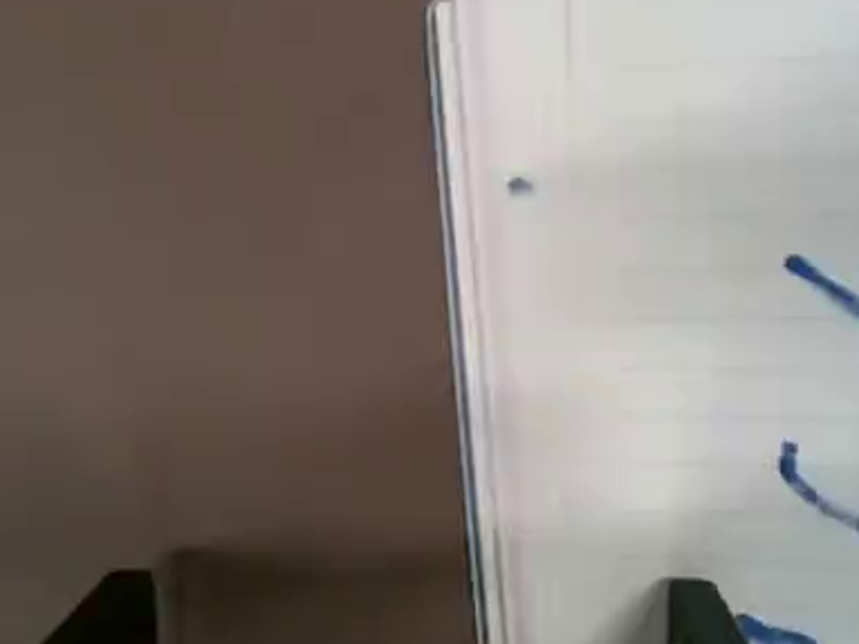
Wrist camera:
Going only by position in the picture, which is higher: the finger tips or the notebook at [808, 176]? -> The notebook at [808, 176] is higher in the picture.
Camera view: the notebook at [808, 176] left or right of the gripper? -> The answer is right.
